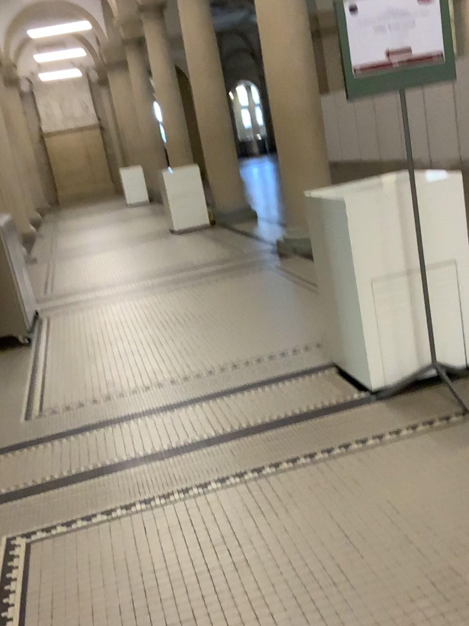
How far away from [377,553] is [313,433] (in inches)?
39.2

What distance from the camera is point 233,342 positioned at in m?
4.77

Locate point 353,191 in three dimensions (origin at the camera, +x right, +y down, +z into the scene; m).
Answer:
(0.56, -0.57, 3.38)

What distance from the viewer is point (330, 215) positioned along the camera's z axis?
11.3ft

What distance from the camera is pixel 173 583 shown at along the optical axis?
7.66ft

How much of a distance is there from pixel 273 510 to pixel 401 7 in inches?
83.7

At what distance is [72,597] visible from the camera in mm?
2356

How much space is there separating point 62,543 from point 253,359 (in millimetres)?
1947

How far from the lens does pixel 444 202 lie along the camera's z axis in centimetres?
348

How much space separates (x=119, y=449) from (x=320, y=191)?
1.58 metres

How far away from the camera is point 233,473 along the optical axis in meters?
3.01

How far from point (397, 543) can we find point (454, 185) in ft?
6.21

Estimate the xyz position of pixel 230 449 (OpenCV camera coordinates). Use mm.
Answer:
(-19, 624, 3254)

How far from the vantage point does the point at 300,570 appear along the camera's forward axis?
228 centimetres

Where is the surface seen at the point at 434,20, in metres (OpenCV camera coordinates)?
(0.85, -1.25, 3.09)

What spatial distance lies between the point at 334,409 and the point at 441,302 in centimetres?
77

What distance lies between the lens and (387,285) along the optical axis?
11.5 ft

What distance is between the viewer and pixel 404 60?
308 centimetres
